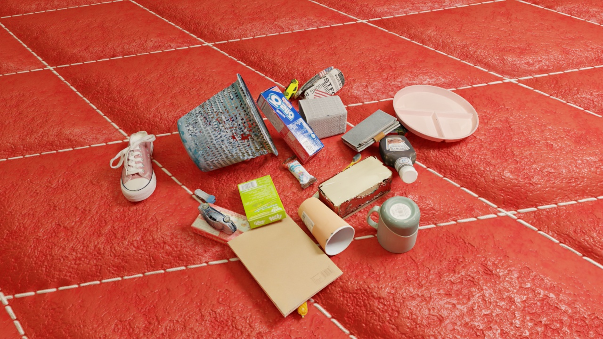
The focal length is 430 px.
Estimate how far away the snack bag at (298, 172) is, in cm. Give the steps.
Opposite edges: (288, 158), (310, 185)
True size: about 8.7 cm
Size in pixels = sqrt((310 - 288)^2 + (185 - 158)^2) = 35 px
Distance = focal length * true size / size in pixels = 430 * 8.7 / 35 = 106.9 cm
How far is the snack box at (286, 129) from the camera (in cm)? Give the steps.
Opposite edges: (264, 91), (314, 155)
True size: about 20.9 cm
Size in pixels = sqrt((314 - 264)^2 + (155 - 91)^2) = 81 px
Distance = focal length * true size / size in pixels = 430 * 20.9 / 81 = 111.0 cm
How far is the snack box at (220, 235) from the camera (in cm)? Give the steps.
Opposite edges: (198, 214), (245, 231)
True size: about 11.4 cm
Size in pixels = sqrt((245 - 198)^2 + (231 - 214)^2) = 50 px
Distance = focal length * true size / size in pixels = 430 * 11.4 / 50 = 98.0 cm
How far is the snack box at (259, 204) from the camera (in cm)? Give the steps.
Opposite edges: (254, 179), (268, 223)
True size: about 10.9 cm
Size in pixels = sqrt((268 - 254)^2 + (223 - 179)^2) = 46 px
Distance = focal length * true size / size in pixels = 430 * 10.9 / 46 = 101.9 cm
